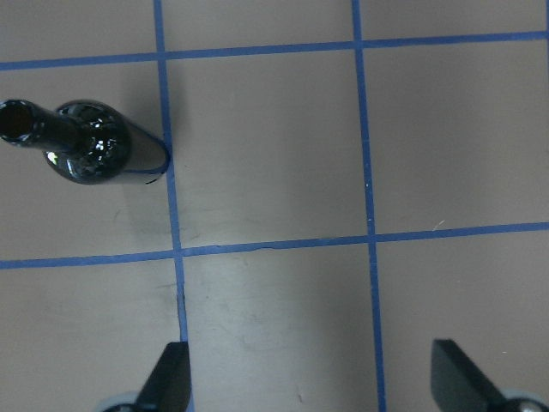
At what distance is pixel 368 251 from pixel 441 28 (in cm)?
28.9

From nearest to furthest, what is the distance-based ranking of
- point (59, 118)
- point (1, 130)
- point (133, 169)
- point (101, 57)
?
point (1, 130) → point (59, 118) → point (133, 169) → point (101, 57)

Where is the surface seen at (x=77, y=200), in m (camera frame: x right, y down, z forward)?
(-0.244, -0.006, 0.482)

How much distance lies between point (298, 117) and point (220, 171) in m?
0.116

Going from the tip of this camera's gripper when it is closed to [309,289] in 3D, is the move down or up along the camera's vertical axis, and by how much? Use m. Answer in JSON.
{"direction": "down", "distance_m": 0.046}

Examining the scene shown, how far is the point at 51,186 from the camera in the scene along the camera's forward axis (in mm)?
480

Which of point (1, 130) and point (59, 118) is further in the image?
point (59, 118)

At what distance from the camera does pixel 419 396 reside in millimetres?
501

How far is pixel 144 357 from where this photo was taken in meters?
0.489

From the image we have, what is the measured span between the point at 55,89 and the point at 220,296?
1.052ft

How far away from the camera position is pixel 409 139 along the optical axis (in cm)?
49.0

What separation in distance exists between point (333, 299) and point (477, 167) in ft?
0.799

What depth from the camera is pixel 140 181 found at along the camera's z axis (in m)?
0.432

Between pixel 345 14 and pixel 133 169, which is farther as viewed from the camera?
pixel 345 14

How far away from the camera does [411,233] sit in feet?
1.621

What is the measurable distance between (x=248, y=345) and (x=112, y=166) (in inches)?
11.08

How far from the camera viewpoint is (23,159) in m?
0.479

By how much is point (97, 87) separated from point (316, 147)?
27.5 centimetres

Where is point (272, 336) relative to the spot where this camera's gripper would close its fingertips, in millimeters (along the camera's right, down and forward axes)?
(-19, 104, 333)

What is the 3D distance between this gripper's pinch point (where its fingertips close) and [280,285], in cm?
33.4

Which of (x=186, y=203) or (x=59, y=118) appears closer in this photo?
(x=59, y=118)

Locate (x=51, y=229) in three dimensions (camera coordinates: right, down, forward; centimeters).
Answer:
(-27.6, 3.0, 48.2)

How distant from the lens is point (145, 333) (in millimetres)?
488

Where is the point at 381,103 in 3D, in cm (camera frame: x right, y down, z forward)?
(12.7, -12.5, 48.8)

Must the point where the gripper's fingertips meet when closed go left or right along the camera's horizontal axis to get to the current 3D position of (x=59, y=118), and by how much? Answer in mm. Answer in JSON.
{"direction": "left", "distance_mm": 157}

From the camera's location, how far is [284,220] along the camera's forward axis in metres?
0.489

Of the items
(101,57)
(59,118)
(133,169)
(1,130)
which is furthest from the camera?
(101,57)
